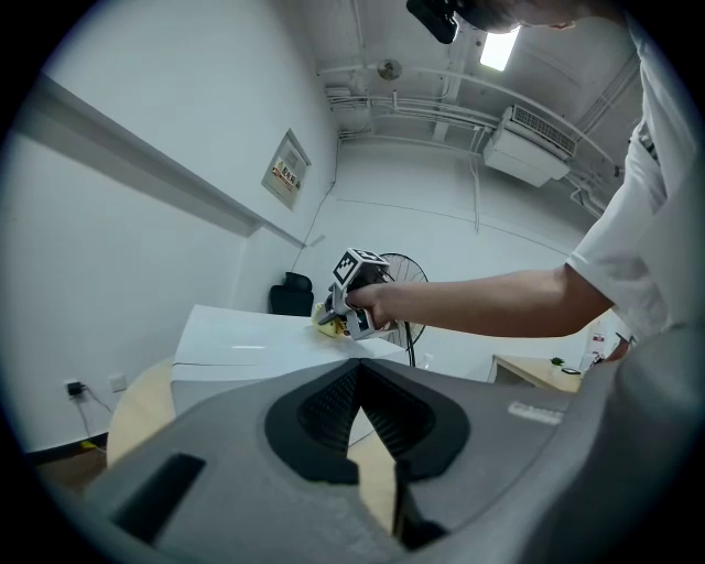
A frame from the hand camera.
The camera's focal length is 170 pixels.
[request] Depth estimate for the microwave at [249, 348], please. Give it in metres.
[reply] roughly 0.22 m
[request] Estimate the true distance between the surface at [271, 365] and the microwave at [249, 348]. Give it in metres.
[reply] roughly 0.06 m
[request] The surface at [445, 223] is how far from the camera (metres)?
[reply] roughly 1.67 m
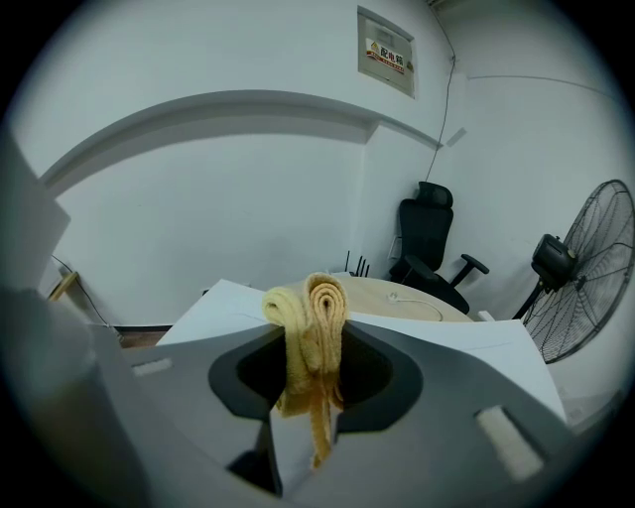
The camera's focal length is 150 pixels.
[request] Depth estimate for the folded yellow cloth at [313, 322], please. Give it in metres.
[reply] roughly 0.09 m
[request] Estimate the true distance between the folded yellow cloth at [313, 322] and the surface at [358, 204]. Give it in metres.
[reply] roughly 1.02 m
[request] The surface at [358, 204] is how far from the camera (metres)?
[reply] roughly 1.00 m
